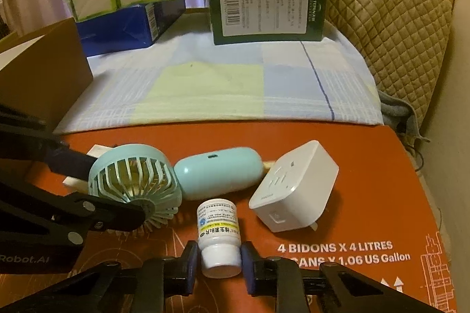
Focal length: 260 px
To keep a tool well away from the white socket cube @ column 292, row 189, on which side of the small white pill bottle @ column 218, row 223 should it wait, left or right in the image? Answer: left
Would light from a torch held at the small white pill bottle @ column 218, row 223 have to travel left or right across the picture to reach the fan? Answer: left
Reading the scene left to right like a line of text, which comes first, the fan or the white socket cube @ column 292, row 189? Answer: the fan
